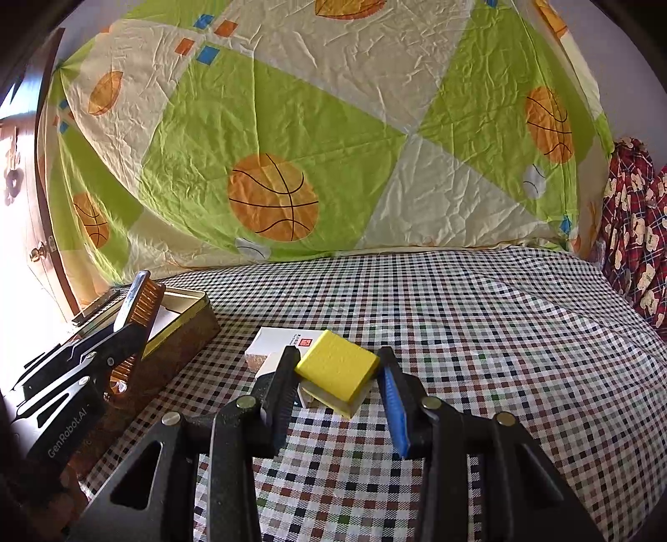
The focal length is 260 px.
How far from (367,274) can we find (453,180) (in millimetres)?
214

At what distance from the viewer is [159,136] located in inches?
13.05

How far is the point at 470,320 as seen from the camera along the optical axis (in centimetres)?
25.7

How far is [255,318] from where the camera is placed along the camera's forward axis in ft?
1.041

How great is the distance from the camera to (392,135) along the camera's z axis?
0.339 m

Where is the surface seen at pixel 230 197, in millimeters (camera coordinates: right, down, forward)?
(-181, -153, 393)

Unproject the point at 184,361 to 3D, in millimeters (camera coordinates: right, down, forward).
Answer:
(-170, 83, 241)

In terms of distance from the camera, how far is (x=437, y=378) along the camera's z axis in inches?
7.78

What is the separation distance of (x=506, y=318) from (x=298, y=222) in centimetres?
33.9

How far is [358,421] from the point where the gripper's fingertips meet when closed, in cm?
7.8

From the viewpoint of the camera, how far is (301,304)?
0.339 metres

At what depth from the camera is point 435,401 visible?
7.6cm

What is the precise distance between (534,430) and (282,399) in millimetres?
184

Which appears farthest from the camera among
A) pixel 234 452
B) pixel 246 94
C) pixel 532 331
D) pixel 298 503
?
pixel 246 94

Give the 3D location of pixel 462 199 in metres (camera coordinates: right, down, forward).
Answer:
(0.211, -0.147, 0.376)

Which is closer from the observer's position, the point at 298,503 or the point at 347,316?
the point at 298,503

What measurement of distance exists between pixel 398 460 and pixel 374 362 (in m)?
0.095

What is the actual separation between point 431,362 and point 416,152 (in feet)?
1.025

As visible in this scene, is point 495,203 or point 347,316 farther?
point 495,203

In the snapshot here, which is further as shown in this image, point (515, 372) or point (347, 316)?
point (347, 316)

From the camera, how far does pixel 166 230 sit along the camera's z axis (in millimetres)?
443

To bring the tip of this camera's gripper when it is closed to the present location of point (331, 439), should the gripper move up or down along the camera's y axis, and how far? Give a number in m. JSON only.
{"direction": "down", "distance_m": 0.072}

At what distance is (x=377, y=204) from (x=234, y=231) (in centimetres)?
25.5

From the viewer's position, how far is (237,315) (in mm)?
330

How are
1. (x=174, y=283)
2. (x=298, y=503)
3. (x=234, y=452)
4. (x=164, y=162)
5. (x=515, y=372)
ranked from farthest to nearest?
(x=174, y=283) > (x=164, y=162) > (x=515, y=372) > (x=298, y=503) > (x=234, y=452)

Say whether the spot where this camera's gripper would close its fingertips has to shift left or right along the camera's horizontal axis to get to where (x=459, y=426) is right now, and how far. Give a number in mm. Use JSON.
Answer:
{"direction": "right", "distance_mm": 36}

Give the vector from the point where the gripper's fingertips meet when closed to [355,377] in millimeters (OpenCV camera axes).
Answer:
(6, -1, -33)
